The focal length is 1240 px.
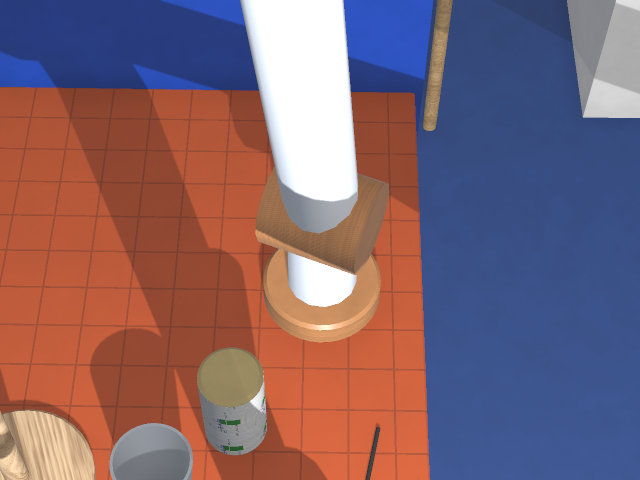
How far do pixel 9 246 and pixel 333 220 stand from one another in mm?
444

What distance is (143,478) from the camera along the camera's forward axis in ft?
4.148

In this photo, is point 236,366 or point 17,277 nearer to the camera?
point 236,366

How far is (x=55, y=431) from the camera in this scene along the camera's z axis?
1.303 meters

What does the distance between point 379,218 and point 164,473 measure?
34.4 centimetres

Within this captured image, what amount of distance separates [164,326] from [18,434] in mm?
199

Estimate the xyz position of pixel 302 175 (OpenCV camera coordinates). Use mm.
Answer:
(-16, -59, 1126)

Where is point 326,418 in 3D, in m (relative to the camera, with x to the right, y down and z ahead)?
(0.007, 0.192, 1.329)

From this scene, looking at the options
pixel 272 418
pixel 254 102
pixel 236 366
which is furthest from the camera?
pixel 254 102

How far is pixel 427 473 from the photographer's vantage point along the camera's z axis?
1.295 metres

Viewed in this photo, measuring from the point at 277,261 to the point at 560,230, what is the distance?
117.3cm

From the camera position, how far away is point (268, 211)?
1248 mm

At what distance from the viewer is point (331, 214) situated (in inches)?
47.35

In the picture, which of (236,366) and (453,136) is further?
(453,136)

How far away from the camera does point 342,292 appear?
1355 mm

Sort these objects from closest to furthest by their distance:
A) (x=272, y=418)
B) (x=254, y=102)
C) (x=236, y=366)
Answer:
(x=236, y=366), (x=272, y=418), (x=254, y=102)

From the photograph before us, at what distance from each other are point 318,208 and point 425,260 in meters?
1.240

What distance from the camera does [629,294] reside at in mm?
2366

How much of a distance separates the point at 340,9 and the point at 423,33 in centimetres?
58.1

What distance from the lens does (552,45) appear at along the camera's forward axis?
272.3cm

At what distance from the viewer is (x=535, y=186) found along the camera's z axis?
2.508 metres

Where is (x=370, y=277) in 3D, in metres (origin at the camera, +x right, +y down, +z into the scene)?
(0.057, 0.042, 1.388)
